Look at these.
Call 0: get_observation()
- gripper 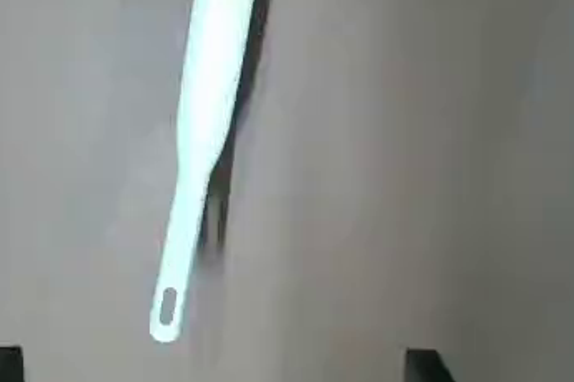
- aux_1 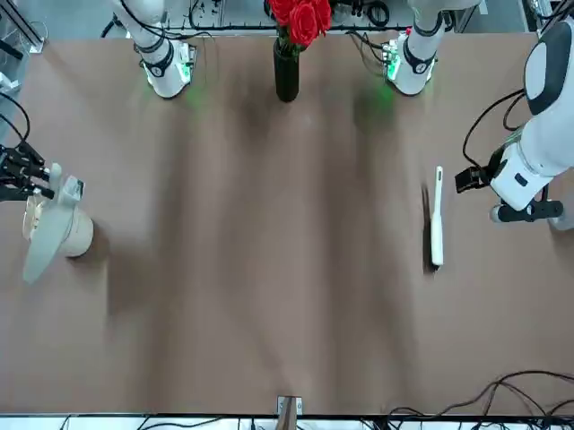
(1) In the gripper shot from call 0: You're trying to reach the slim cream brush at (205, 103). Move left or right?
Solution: Left.
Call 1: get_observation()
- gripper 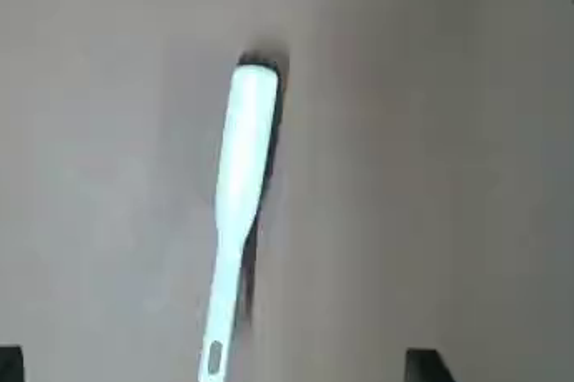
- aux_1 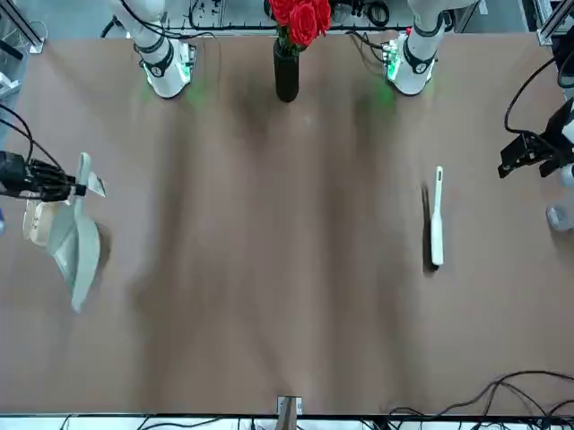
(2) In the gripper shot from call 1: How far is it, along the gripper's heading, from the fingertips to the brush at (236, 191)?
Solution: Around 40.0 centimetres.
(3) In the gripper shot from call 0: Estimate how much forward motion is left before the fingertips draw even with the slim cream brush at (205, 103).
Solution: Around 30.0 centimetres.
